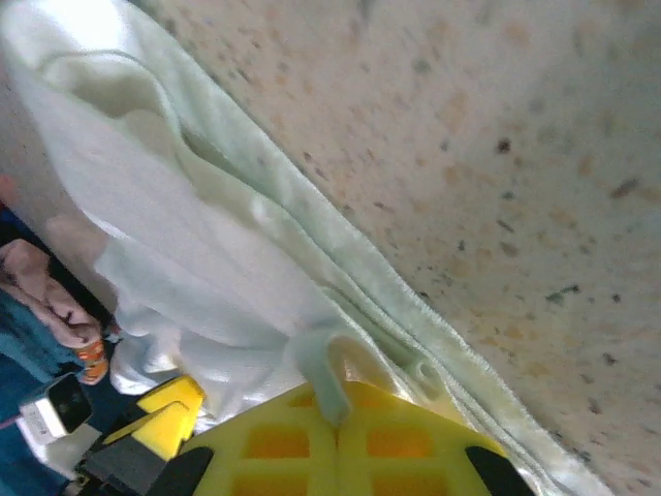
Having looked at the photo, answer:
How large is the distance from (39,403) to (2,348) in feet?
1.03

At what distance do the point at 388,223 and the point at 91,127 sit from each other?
0.229ft

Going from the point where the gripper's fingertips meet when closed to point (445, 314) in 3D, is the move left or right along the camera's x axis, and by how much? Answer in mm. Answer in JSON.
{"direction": "right", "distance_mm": 20}

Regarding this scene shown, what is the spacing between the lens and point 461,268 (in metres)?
0.07

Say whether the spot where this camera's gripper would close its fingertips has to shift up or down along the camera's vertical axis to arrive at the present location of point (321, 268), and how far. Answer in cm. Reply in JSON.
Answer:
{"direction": "up", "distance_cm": 3.1}

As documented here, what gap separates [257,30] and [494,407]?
8.4cm

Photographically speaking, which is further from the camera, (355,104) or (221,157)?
(221,157)

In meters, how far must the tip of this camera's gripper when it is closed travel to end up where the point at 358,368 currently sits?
0.009

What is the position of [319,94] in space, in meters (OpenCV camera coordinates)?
(-0.002, -0.024, 0.062)

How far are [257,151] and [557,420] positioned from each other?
77 millimetres

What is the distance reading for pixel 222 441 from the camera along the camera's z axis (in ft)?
0.21

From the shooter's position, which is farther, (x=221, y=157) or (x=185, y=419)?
(x=185, y=419)

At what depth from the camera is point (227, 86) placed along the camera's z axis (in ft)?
0.25

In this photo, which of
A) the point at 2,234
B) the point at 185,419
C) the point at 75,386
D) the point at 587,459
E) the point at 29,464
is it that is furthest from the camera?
the point at 29,464

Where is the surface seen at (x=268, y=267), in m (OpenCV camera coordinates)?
(-0.015, 0.003, 0.094)

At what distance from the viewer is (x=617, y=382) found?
60 mm

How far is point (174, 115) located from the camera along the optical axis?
86 mm

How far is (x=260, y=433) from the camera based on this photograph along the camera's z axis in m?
0.07

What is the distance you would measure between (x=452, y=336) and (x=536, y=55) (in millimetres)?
53

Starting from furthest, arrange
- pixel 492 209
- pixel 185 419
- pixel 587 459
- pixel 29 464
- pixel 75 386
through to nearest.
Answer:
pixel 29 464 → pixel 75 386 → pixel 185 419 → pixel 587 459 → pixel 492 209

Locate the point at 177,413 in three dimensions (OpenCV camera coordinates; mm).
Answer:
(-121, 127, 315)

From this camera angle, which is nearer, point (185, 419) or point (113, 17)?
point (113, 17)

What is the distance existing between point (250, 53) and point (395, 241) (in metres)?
0.04

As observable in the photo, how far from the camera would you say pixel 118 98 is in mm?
88

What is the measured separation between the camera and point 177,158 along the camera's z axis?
0.287 ft

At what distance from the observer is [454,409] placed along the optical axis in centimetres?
8.9

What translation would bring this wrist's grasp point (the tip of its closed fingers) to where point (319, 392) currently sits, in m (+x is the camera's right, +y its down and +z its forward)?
(-0.004, -0.006, -0.010)
